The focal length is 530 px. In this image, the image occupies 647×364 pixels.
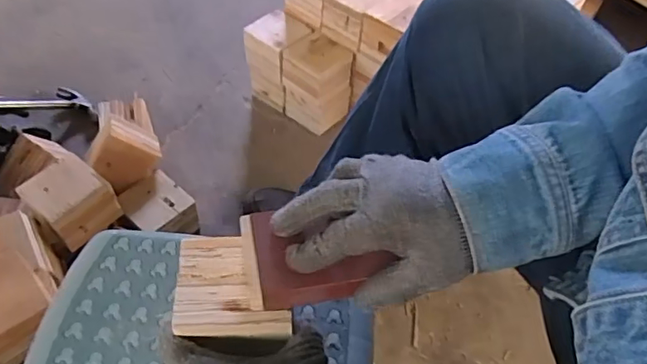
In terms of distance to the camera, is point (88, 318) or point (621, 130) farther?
point (88, 318)

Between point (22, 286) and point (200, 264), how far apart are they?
286 mm

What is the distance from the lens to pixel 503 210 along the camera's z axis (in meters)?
0.359

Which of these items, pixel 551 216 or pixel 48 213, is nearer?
pixel 551 216

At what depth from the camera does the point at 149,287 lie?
527 mm

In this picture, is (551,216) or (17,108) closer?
(551,216)

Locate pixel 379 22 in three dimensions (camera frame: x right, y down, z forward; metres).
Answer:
(0.100, -0.279, 0.940)

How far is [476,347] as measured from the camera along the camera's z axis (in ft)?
2.696

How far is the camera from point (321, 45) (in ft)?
3.350

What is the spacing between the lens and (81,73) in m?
1.137

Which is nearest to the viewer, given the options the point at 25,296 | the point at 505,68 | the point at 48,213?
the point at 505,68

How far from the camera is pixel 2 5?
1.294 metres

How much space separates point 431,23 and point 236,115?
649mm

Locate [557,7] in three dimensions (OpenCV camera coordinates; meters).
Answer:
(0.220, -0.162, 0.496)

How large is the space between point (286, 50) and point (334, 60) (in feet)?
0.303

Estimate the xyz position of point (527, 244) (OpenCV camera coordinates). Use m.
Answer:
(0.146, 0.045, 0.375)

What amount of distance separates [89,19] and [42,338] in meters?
1.007

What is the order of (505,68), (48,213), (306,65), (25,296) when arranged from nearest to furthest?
(505,68)
(25,296)
(48,213)
(306,65)

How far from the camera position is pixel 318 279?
1.309 ft

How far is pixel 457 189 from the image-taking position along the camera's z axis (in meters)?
0.371

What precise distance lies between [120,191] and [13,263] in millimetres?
271

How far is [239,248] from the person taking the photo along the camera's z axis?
1.473 ft

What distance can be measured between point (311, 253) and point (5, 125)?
2.564 feet
